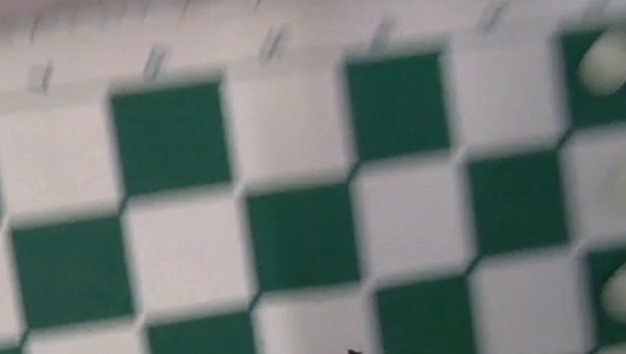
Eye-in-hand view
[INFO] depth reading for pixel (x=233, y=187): 22 cm.
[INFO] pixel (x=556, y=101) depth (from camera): 24 cm.
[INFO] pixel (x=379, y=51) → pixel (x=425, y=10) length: 2 cm.
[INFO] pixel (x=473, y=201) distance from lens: 24 cm.
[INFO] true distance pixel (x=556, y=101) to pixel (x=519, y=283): 6 cm.
